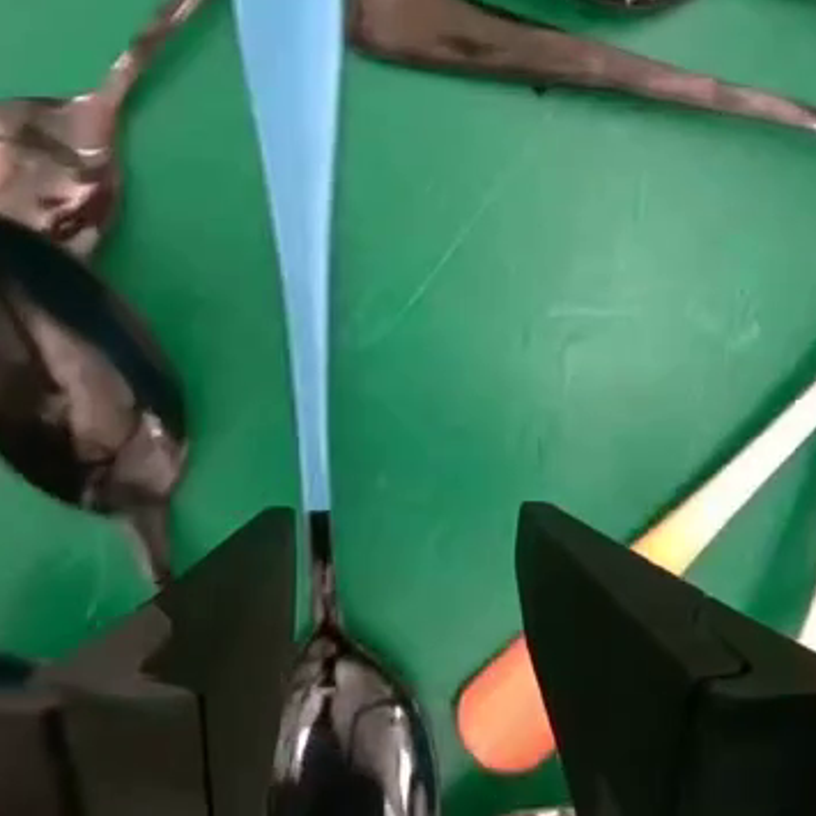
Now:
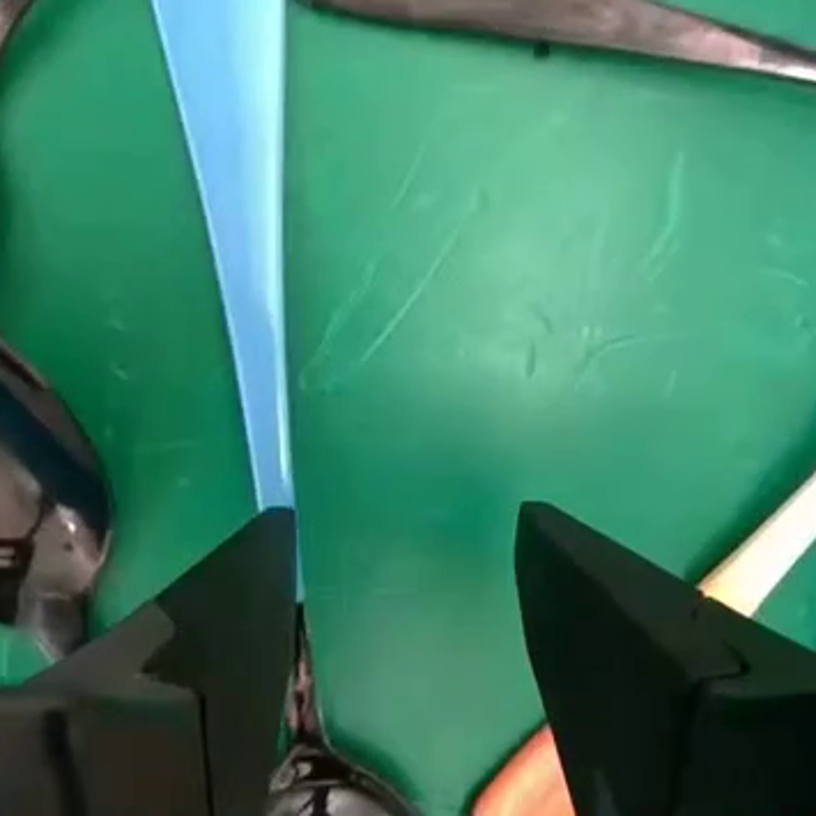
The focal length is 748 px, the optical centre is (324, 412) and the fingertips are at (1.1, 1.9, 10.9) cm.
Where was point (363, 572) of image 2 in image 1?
[382, 495]
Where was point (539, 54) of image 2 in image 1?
[538, 91]
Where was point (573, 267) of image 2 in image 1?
[562, 261]
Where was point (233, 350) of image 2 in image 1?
[290, 311]
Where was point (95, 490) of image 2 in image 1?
[176, 408]
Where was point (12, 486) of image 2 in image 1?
[116, 400]
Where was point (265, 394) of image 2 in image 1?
[310, 354]
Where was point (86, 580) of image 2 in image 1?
[166, 485]
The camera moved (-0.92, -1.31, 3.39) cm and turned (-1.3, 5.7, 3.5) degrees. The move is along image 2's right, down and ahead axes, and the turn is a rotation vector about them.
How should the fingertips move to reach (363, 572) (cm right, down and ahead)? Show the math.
Match in image 1: (382, 495)
Lens distortion: small
Corrected for the turn = (382, 495) rotated by (1.3, -5.7, -3.5) degrees = (312, 476)
Shift in y = 476 - 572 = -96 px
Pixels from centre = 476 - 412 = 64 px
Depth = (focal length * move down - pixels from centre * move ahead) / shift = (748 * (-1.31) - 64 * 3.39) / (-96) = (-979.88 - 216.96) / (-96) = -1196.84 / (-96) = 12.5 cm
Right of the camera = (x - centre x) * depth / focal length = (363 - 324) * 12.5 / 748 = 0.7 cm
Down from the camera = (y - centre y) * depth / focal length = (572 - 412) * 12.5 / 748 = 2.7 cm
Offset = (right, down, depth) - fingertips = (0.7, 2.7, 12.5) - (1.1, 1.9, 10.9) = (-0.4, 0.8, 1.6) cm
Between the fingers? maybe
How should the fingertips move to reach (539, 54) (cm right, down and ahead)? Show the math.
Match in image 1: (538, 91)
Lens distortion: small
Corrected for the turn = (538, 91) rotated by (1.3, -5.7, -3.5) degrees = (441, 68)
Shift in x = 441 - 539 = -98 px
Pixels from centre = 441 - 324 = 117 px
Depth = (focal length * move right - pixels from centre * move ahead) / shift = (748 * (-0.92) - 117 * 3.39) / (-98) = (-688.16 - 396.63) / (-98) = -1084.79 / (-98) = 11.1 cm
Right of the camera = (x - centre x) * depth / focal length = (539 - 324) * 11.1 / 748 = 3.2 cm
Down from the camera = (y - centre y) * depth / focal length = (54 - 412) * 11.1 / 748 = -5.3 cm
Offset = (right, down, depth) - fingertips = (3.2, -5.3, 11.1) - (1.1, 1.9, 10.9) = (2.1, -7.2, 0.2) cm
Between the fingers? no
